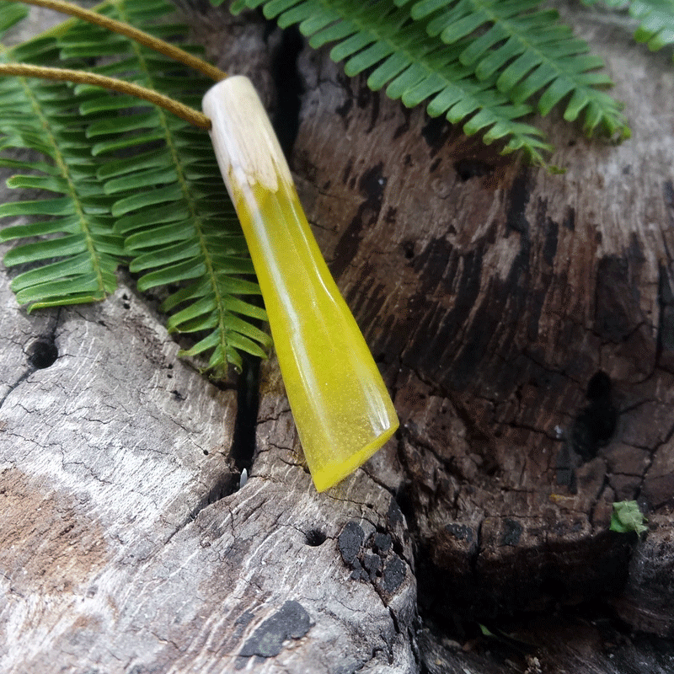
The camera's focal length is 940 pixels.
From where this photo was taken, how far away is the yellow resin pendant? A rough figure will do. 0.11m
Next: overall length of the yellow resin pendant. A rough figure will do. 0.05m
